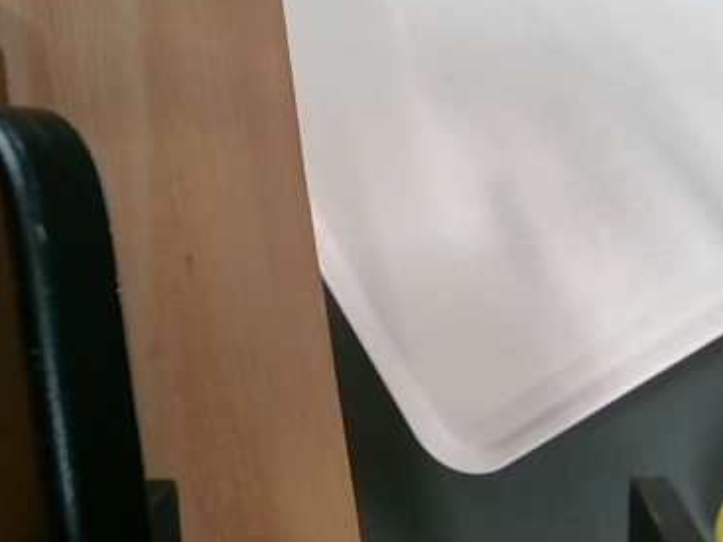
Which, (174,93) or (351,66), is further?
(351,66)

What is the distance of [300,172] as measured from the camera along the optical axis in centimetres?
22.6

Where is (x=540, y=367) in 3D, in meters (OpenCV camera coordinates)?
(0.082, 0.044, 0.344)

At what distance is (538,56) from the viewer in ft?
1.07

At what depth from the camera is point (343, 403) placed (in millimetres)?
412

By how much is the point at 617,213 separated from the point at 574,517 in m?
0.14

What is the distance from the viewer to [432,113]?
361 mm

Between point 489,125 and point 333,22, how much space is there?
0.10 meters

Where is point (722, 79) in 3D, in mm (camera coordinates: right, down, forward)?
(144, -76, 285)

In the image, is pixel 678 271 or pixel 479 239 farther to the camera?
pixel 479 239

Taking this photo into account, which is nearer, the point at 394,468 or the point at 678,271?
the point at 678,271

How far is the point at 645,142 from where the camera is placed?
30.5 cm

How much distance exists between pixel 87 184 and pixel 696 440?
0.899 feet

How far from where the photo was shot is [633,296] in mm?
316

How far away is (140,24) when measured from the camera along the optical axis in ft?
0.61

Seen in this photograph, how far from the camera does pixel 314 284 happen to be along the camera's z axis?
0.22 m

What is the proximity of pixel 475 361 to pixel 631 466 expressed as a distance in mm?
84
